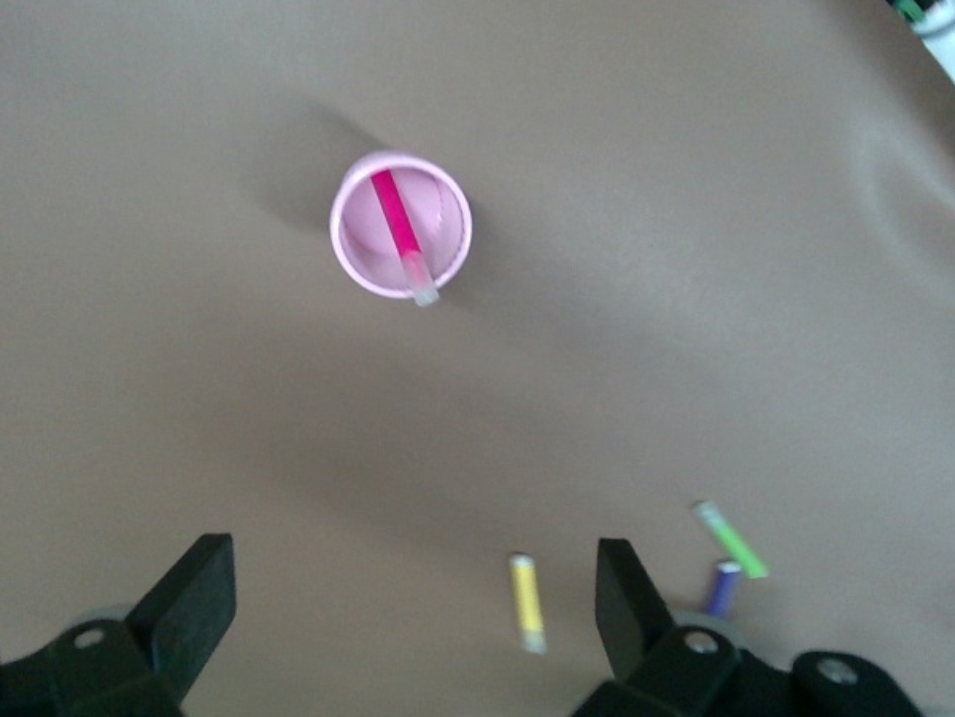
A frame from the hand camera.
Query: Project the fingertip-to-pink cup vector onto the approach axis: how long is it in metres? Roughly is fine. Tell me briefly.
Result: About 0.33 meters, forward only.
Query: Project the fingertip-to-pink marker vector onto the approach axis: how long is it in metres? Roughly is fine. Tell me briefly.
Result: About 0.24 meters, forward only.
